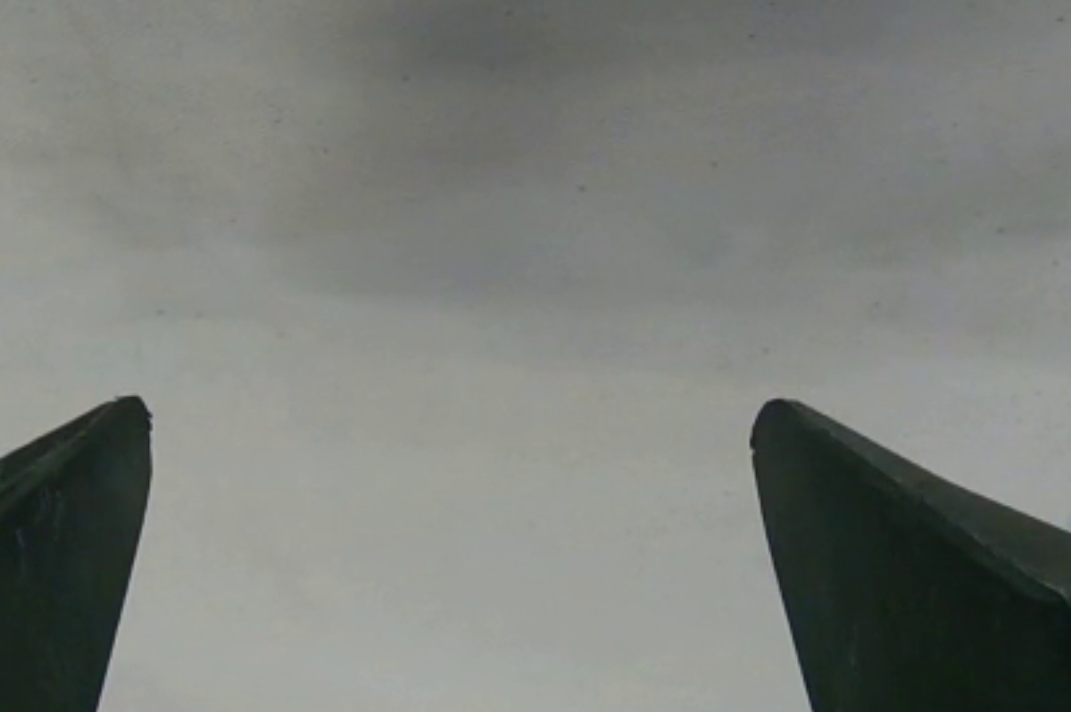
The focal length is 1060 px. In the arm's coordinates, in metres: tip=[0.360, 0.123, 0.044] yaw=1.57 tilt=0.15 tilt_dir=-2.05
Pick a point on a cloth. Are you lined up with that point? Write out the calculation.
Cloth: pixel (389, 36)
Spot straight below the gripper: (480, 254)
Gap right in the picture ≈ -0.012 m
Gap up in the picture ≈ 0.041 m
Picture right, in the arm's axes = (cos(yaw), sin(yaw)) = (cos(1.57), sin(1.57)) = (0.001, 1.000)
Picture up, in the arm's axes = (-sin(yaw), cos(yaw)) = (-1.000, 0.001)
Move = gap right * picture right + gap up * picture up = -0.012 * (0.001, 1.000) + 0.041 * (-1.000, 0.001) = (-0.041, -0.012) m
Goal = tip + move = (0.360, 0.123) + (-0.041, -0.012) = (0.319, 0.111) m
Length of the move = sqrt((-0.041)^2 + (-0.012)^2) = 0.043 m
Lined up (within 0.02 m)? 0.043 >= 0.02, so no
